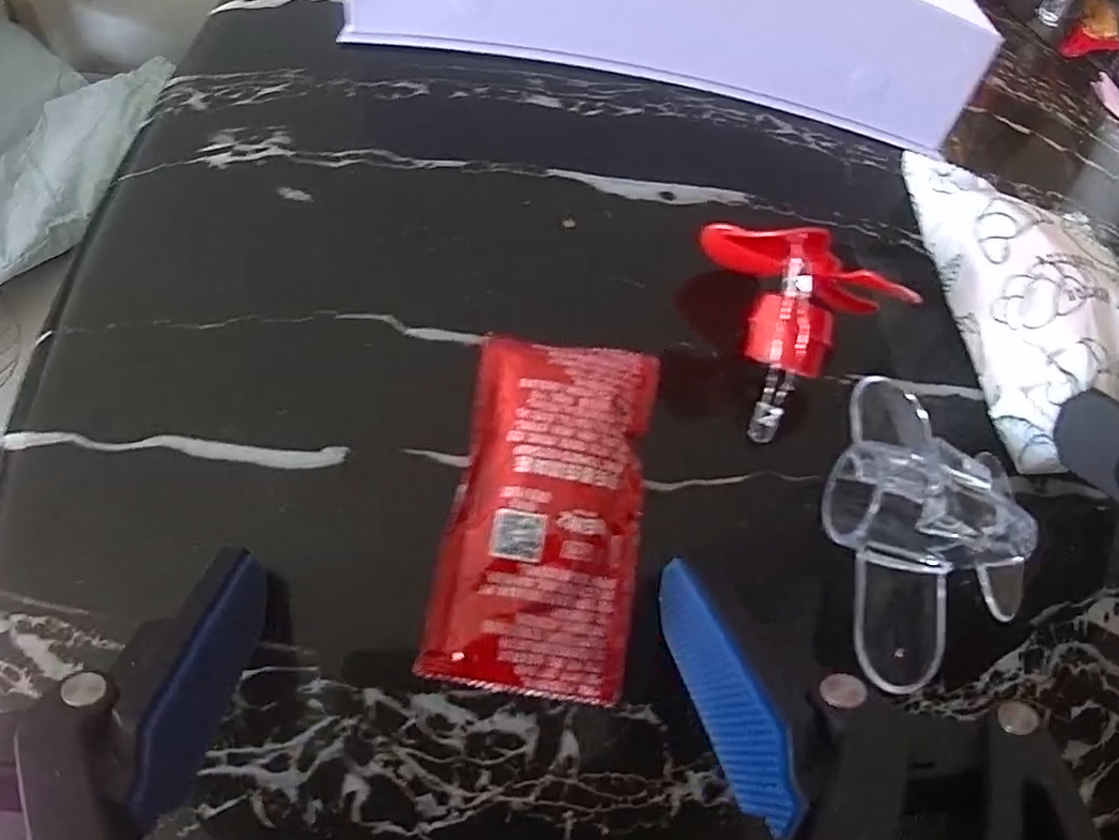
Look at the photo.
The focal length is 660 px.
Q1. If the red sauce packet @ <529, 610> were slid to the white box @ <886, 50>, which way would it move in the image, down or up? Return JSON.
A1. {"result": "up"}

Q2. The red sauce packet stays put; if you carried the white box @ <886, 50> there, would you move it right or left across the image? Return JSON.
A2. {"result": "left"}

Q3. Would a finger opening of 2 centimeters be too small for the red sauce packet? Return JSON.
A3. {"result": true}

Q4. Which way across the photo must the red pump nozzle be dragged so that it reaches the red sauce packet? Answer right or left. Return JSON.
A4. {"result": "left"}

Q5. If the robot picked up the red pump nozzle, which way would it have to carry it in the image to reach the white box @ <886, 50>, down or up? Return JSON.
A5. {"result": "up"}

